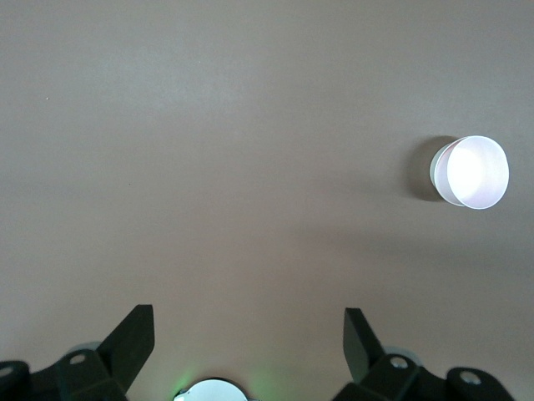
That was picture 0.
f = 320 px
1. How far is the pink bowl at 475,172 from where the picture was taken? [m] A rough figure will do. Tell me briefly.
I'd say 0.56 m.
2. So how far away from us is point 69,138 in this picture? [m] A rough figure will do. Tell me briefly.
Close to 0.60 m.
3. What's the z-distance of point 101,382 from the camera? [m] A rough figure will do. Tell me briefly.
0.09 m or so.
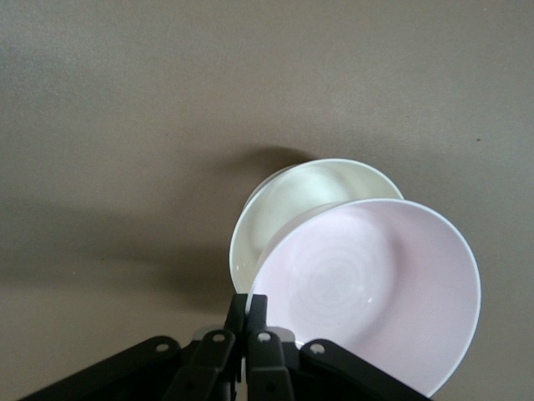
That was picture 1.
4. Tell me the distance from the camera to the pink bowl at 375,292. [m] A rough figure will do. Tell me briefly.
I'd estimate 0.19 m.
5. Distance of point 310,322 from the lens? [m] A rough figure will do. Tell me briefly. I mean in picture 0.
Roughly 0.65 m from the viewpoint.
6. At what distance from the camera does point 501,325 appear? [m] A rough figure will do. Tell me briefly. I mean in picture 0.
Depth: 0.64 m.
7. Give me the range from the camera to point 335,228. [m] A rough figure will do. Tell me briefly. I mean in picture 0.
Point 335,228 sits about 0.61 m away.
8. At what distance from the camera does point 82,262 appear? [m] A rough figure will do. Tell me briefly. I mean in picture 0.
Looks like 0.65 m.
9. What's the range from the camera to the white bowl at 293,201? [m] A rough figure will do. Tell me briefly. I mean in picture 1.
Around 0.21 m.
